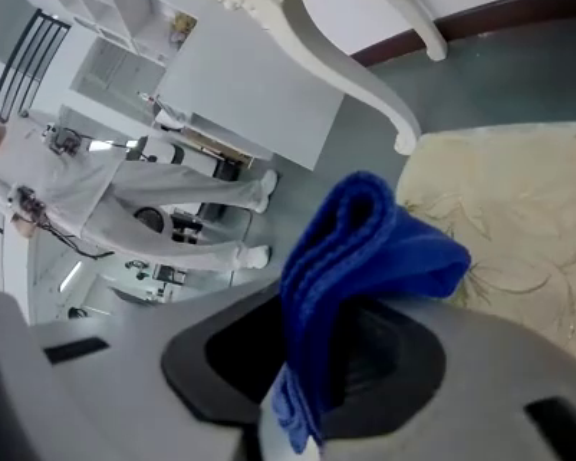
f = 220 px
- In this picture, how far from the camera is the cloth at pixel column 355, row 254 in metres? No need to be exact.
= 0.08
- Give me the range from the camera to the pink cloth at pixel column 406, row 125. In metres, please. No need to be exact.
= Not visible.
